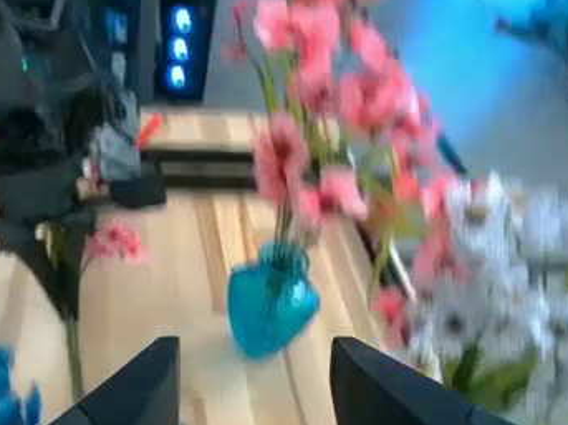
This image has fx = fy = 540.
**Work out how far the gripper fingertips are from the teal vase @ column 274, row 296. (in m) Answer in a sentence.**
From the end effector fingertips to the teal vase @ column 274, row 296 it is 0.383m.

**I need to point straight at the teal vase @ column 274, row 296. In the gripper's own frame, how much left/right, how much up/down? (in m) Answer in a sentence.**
The alignment correction needed for the teal vase @ column 274, row 296 in the end effector's frame is 0.040m to the right and 0.137m down.

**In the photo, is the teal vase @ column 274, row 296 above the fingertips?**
Yes.

